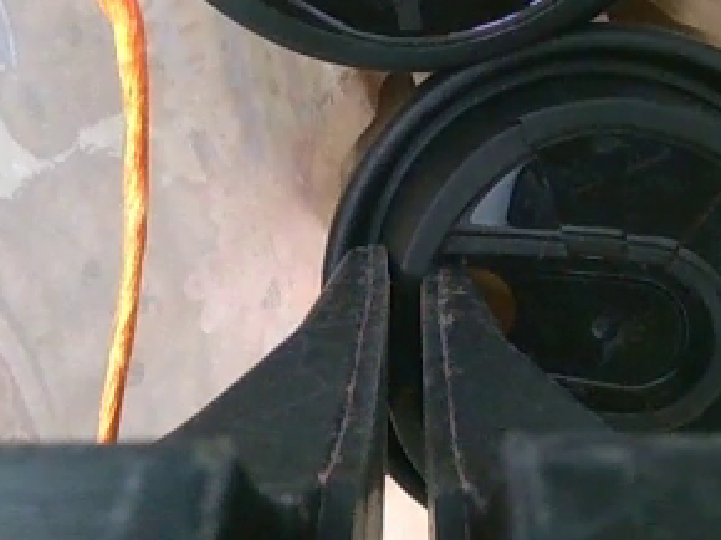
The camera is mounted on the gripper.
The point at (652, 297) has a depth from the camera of 14 centimeters.
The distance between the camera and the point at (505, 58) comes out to 14 centimeters.
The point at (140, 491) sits 4 centimeters from the camera.
